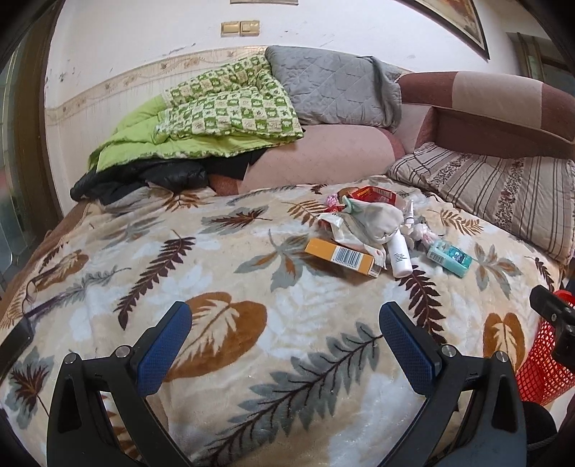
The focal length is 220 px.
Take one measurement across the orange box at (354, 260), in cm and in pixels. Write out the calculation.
Actual size ~ 11.3 cm
Edges: (307, 243), (380, 270)
Size in the image = sqrt((380 - 307)**2 + (270 - 243)**2) = 78 px
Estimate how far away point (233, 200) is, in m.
0.586
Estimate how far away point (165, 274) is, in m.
0.295
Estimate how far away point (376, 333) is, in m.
0.204
